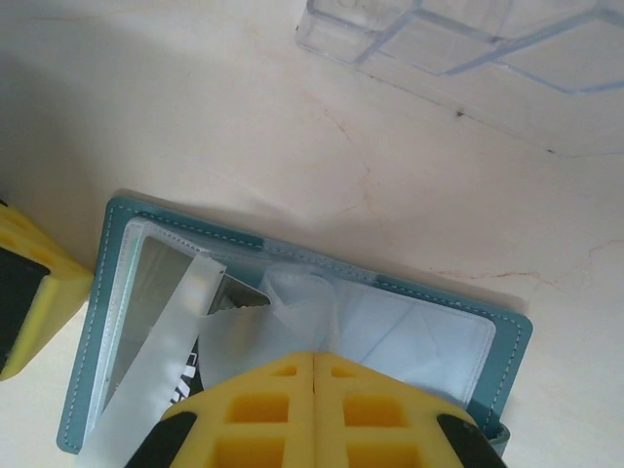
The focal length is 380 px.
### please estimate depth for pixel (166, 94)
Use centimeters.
13

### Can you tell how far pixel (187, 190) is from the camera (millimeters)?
138

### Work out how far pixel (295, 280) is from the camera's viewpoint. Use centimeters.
13

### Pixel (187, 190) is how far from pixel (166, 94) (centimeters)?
3

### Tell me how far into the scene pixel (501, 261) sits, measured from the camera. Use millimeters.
138

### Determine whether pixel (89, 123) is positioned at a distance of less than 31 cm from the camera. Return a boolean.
True

